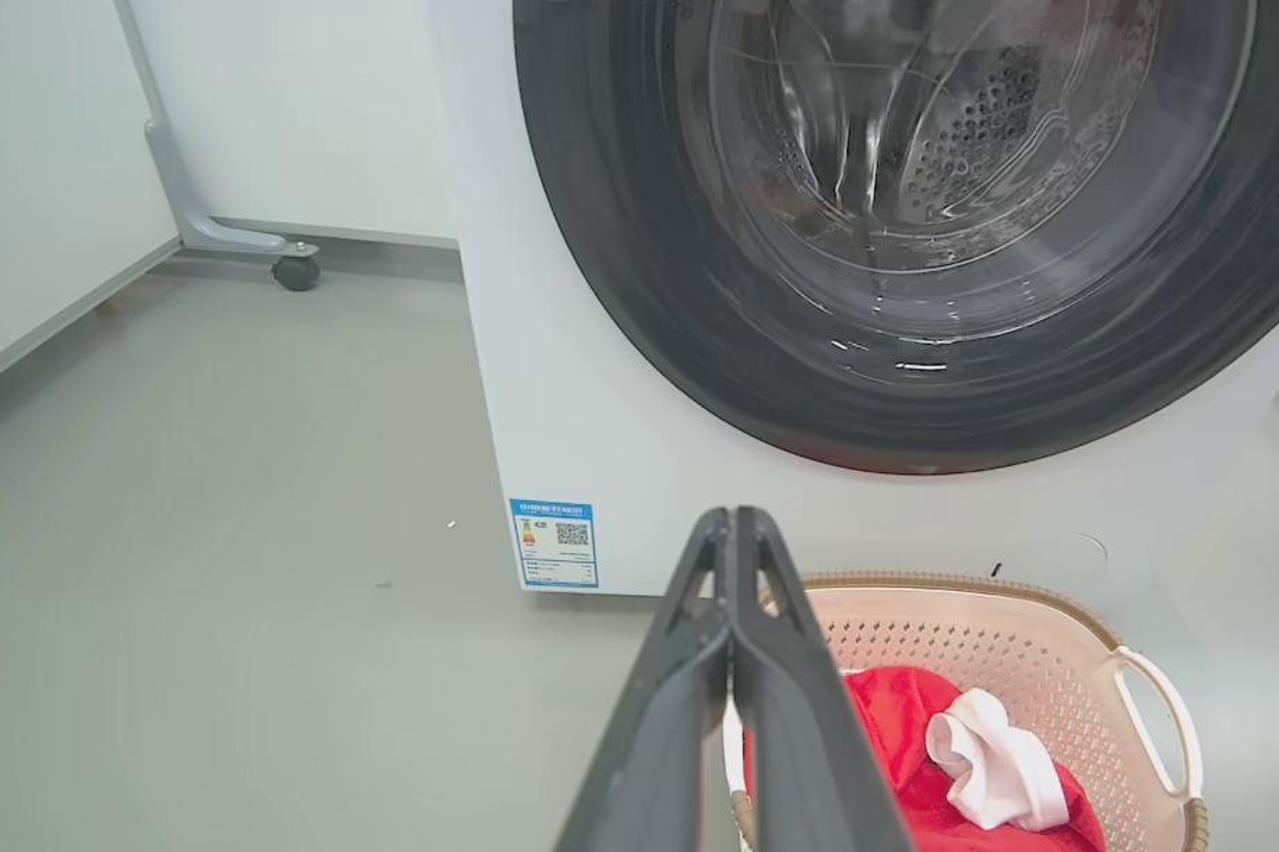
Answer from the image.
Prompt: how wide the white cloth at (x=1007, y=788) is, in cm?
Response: About 7.1 cm.

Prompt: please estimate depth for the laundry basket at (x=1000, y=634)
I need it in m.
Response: About 0.544 m.

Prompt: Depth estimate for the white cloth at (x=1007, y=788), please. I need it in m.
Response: About 0.459 m.

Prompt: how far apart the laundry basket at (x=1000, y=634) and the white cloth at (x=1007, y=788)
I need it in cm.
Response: About 12.7 cm.

